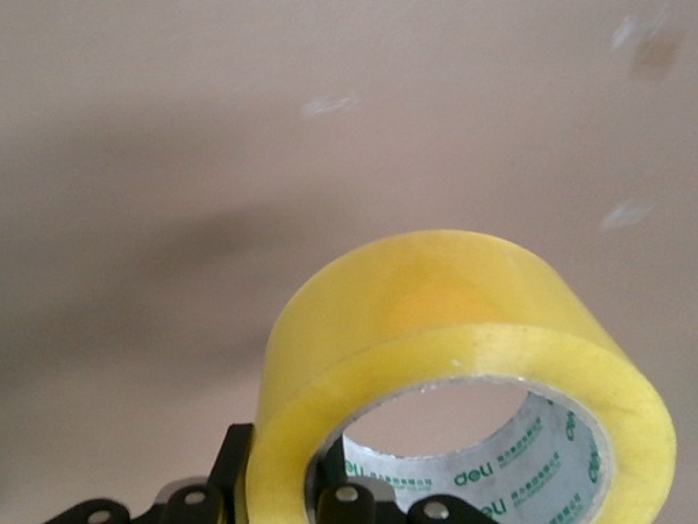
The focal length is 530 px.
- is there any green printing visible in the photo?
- yes, there is
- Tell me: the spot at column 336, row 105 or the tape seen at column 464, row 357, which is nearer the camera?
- The tape seen at column 464, row 357.
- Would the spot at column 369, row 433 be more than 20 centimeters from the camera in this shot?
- Yes.
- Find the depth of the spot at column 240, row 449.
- 14.4 centimeters.
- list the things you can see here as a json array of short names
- ["roll of yellow tape", "black gripper", "plain scuffed surface"]
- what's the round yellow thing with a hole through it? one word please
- tape
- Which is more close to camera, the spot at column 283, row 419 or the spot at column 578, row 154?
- The spot at column 283, row 419.
